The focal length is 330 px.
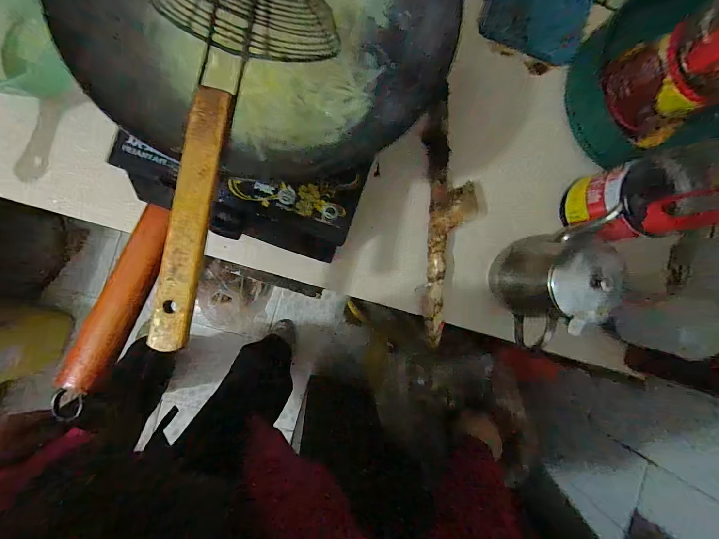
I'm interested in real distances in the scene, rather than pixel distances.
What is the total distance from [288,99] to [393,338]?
508 mm

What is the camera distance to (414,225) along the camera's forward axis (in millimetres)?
530

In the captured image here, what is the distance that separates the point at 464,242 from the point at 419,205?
0.133m

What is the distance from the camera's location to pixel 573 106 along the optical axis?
54.7 cm

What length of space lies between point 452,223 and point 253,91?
320mm

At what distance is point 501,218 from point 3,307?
134.3 cm

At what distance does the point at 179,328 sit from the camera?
0.814ft

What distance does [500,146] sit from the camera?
2.040ft

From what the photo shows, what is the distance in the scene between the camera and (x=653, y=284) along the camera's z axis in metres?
0.602

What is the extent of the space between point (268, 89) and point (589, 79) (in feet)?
1.662

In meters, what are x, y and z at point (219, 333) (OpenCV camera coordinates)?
(-0.485, 0.224, 1.152)

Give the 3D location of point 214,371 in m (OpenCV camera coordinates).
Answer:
(-0.503, 0.354, 1.149)

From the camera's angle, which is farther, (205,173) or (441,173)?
(441,173)

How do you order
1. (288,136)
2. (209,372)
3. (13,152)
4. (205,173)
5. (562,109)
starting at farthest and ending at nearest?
(209,372), (562,109), (13,152), (288,136), (205,173)

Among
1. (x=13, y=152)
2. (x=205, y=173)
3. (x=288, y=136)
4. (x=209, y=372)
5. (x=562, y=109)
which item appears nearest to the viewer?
(x=205, y=173)

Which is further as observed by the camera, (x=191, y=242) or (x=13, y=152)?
(x=13, y=152)

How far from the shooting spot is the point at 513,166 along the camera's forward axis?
621 mm

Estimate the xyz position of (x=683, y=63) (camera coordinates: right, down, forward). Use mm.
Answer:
(392, -250, 402)

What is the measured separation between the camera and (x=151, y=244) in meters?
0.256

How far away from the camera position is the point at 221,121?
0.828 ft

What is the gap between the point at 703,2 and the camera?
1.292 feet

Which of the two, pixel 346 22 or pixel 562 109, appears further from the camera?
pixel 562 109

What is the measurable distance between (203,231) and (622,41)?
624mm
